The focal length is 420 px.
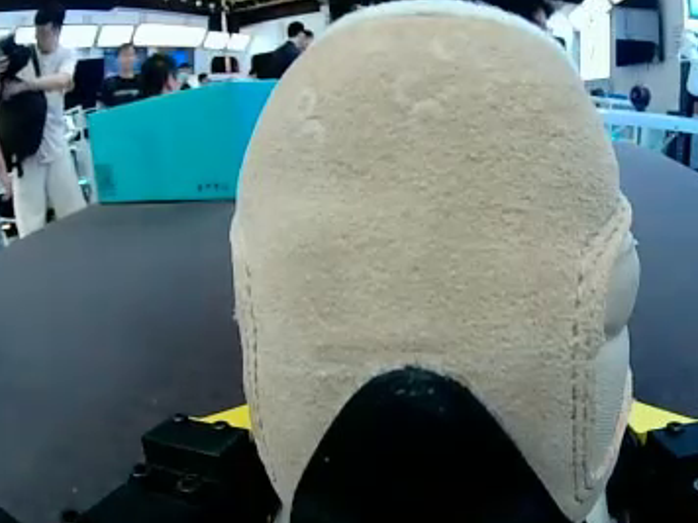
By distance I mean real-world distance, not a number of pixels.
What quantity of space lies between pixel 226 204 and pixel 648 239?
1.440 ft

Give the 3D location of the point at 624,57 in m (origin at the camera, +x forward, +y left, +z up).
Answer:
(4.372, -3.734, 2.928)

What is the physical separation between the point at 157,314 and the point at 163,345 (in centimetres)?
3.9

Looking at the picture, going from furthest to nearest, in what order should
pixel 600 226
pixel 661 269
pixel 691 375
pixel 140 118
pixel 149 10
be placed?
pixel 149 10
pixel 140 118
pixel 661 269
pixel 691 375
pixel 600 226

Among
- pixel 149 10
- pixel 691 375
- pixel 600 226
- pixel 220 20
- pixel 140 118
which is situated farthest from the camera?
pixel 220 20

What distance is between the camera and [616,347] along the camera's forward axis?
0.055 meters

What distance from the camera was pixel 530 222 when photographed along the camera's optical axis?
5.1 cm

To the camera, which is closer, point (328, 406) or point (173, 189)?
point (328, 406)

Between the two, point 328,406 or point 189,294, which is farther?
point 189,294

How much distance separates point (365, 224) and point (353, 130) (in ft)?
0.044

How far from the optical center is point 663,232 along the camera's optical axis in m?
0.280

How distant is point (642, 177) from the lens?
0.469m

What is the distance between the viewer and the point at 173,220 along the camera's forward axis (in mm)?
433

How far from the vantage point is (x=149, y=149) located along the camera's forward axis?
501mm

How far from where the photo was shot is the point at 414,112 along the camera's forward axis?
0.053 metres

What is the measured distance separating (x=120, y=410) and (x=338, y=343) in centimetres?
15.5

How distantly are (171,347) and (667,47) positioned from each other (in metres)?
5.986

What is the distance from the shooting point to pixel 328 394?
6.0 cm

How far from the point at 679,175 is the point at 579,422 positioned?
650 mm

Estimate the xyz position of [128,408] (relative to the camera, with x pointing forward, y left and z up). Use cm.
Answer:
(16.1, 10.4, -6.5)

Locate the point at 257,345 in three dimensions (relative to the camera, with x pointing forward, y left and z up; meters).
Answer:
(0.066, 0.015, -0.014)

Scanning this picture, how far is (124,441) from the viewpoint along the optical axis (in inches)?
5.58

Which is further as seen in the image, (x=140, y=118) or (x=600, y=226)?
(x=140, y=118)
